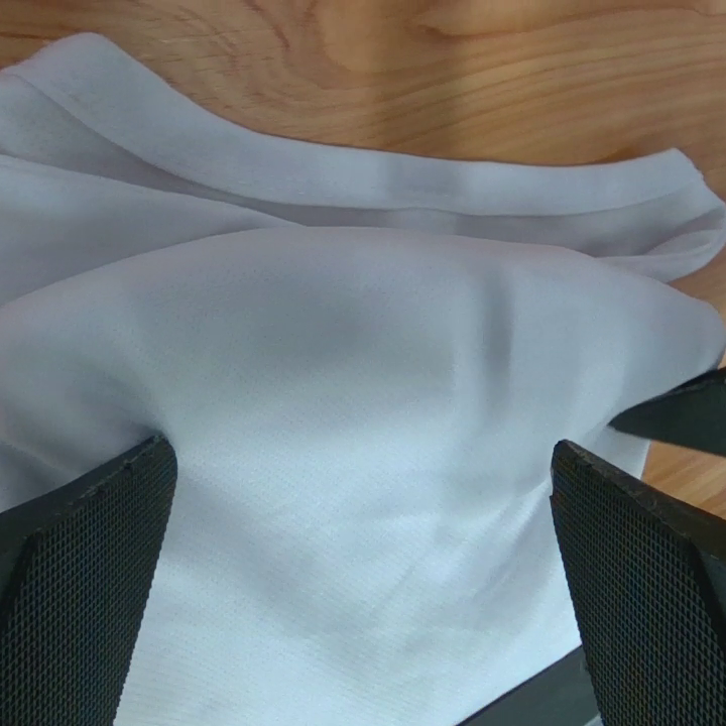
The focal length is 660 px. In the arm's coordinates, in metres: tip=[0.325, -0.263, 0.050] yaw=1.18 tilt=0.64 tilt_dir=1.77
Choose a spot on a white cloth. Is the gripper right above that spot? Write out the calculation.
White cloth: pixel (285, 300)
Where the gripper would land: (337, 428)
Offset right in the image ≈ -0.010 m
Offset up in the image ≈ 0.035 m
Image right, in the arm's axes = (cos(yaw), sin(yaw)) = (cos(1.18), sin(1.18)) = (0.381, 0.925)
Image up, in the arm's axes = (-sin(yaw), cos(yaw)) = (-0.925, 0.381)
Move = offset right * image right + offset up * image up = -0.010 * (0.381, 0.925) + 0.035 * (-0.925, 0.381) = (-0.036, 0.004) m
Goal = tip + move = (0.325, -0.263) + (-0.036, 0.004) = (0.289, -0.259) m
Distance to move = sqrt((-0.036)^2 + 0.004^2) = 0.036 m
Lined up (within 0.02 m)? 0.036 >= 0.02, so no
